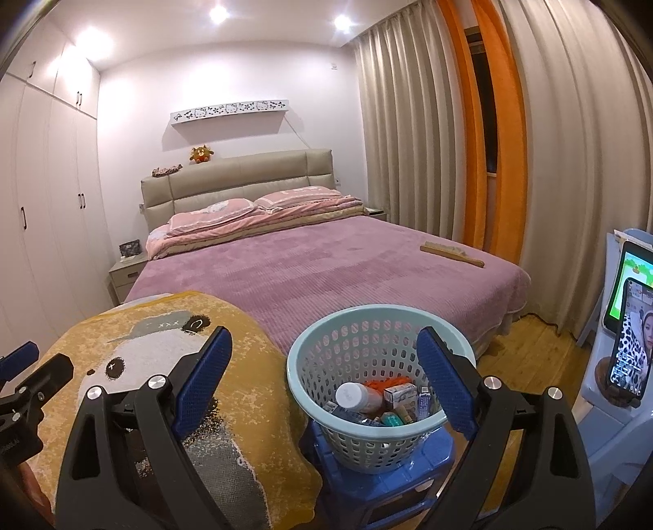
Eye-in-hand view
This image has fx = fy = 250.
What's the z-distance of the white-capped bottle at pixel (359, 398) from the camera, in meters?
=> The camera is 0.31 m from the white-capped bottle at pixel (359, 398).
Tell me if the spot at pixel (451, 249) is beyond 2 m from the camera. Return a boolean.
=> false
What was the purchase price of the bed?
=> The photo cannot tell this.
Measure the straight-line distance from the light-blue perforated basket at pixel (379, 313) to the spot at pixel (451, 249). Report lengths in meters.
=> Estimated: 0.85 m.
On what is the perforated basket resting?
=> A blue plastic stool
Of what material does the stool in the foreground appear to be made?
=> The stool appears to be made of plastic.
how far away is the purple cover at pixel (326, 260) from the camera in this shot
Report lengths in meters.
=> Depth: 1.15 m.
